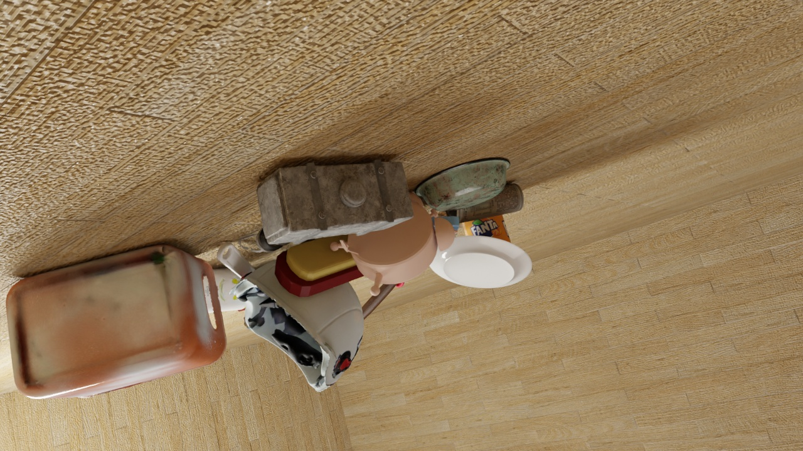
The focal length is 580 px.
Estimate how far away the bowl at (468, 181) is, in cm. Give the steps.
Opposite edges: (416, 194), (509, 163)
True span across the line of sight ~ 15.7 cm
Span in pixels = sqrt((509 - 416)**2 + (194 - 163)**2) = 98 px
Distance from the camera = focal length * true span / span in pixels = 580 * 15.7 / 98 = 92.9 cm
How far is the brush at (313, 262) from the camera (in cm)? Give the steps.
Opposite edges: (278, 280), (350, 253)
True span across the line of sight ~ 12.1 cm
Span in pixels = sqrt((350 - 278)**2 + (280 - 253)**2) = 77 px
Distance from the camera = focal length * true span / span in pixels = 580 * 12.1 / 77 = 91.1 cm
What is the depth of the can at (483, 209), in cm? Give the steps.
Opposite edges: (459, 222), (522, 192)
True span across the line of sight ~ 12.5 cm
Span in pixels = sqrt((522 - 459)**2 + (222 - 192)**2) = 70 px
Distance from the camera = focal length * true span / span in pixels = 580 * 12.5 / 70 = 103.6 cm
